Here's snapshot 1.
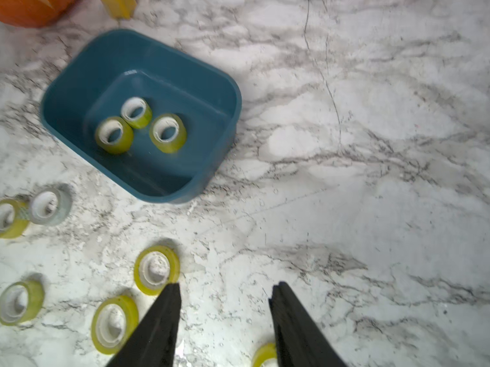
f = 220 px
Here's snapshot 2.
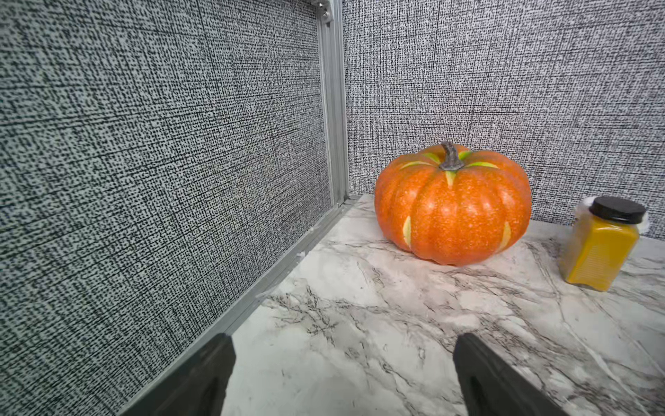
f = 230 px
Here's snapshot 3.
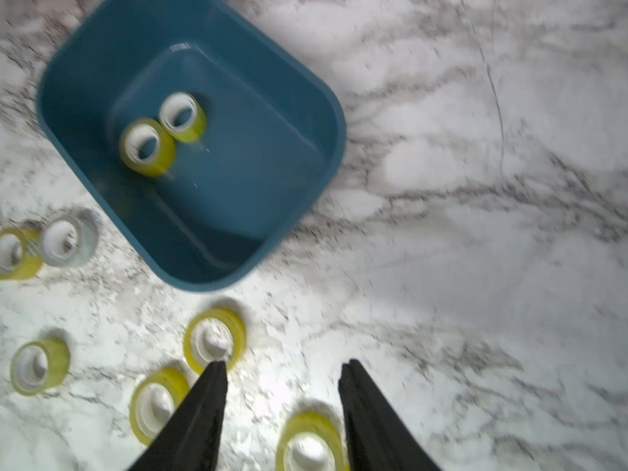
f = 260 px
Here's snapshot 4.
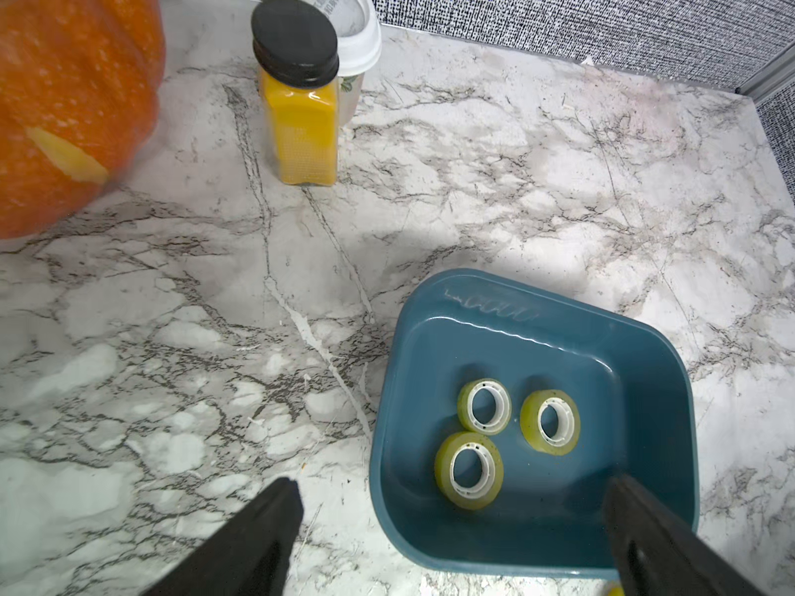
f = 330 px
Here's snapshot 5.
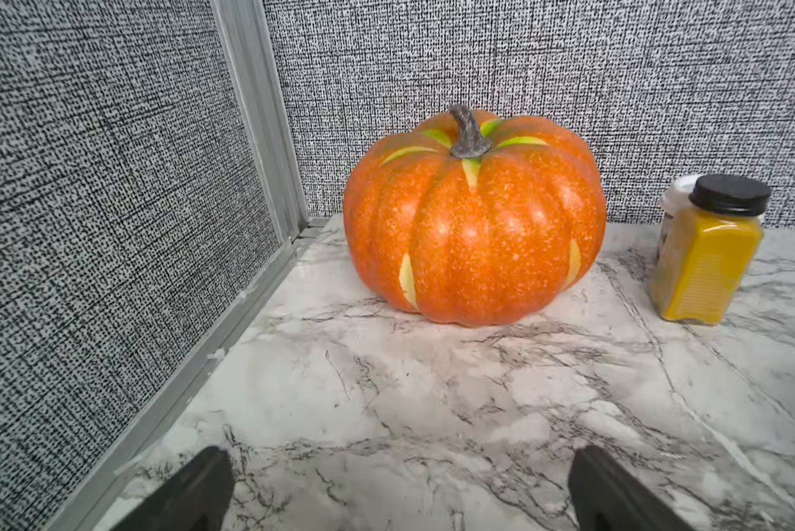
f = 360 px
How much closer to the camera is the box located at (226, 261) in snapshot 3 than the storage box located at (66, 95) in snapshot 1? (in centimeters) 7.3 cm.
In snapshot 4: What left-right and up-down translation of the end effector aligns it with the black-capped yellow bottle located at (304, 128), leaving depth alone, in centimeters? Left by 8.7 cm / up by 8.6 cm.
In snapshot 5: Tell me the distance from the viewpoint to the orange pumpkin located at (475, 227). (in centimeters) 23.5 cm.
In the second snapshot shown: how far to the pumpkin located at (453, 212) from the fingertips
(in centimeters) 24.0 cm.
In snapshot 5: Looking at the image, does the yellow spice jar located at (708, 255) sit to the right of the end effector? Yes.
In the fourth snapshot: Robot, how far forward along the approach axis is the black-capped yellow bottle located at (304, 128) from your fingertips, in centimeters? 16.4 cm.
